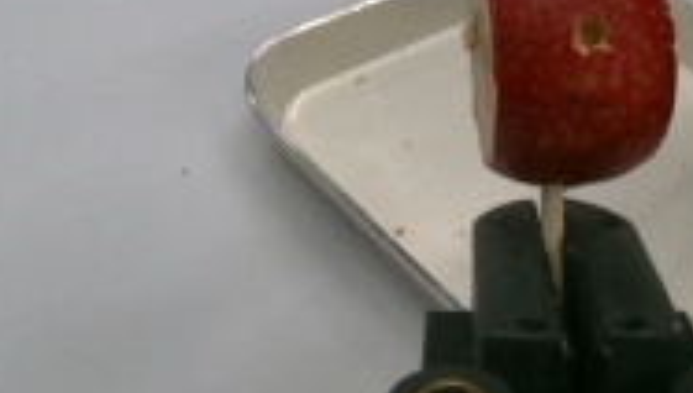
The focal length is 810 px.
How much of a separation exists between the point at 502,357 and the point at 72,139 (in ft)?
0.63

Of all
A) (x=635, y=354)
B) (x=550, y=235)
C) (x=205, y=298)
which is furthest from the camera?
(x=205, y=298)

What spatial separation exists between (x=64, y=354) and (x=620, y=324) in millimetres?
149

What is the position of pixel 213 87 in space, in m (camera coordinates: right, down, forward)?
(-0.040, -0.034, 0.260)

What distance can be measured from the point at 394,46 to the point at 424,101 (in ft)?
0.09

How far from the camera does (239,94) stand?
10.12 inches

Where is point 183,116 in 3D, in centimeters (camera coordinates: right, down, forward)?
(-4.7, -2.3, 24.9)

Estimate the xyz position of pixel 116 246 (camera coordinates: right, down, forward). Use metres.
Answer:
(-0.057, 0.013, 0.214)

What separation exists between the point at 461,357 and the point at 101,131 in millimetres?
185

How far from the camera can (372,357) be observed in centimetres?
19.0

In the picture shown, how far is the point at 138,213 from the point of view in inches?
8.76

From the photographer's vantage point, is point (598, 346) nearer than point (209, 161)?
Yes

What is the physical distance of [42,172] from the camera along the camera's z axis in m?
0.23

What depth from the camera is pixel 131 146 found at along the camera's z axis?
241 mm

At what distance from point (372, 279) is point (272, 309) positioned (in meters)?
0.03

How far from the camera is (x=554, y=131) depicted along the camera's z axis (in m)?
0.08

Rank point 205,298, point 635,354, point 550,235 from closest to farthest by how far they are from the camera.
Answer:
point 635,354 → point 550,235 → point 205,298

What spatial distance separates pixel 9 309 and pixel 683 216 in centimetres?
17.7

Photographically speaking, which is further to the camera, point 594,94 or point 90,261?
point 90,261

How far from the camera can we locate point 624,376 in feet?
0.24

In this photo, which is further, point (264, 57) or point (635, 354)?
point (264, 57)

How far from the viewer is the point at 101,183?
0.756 feet

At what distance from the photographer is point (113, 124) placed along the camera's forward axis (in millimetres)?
247
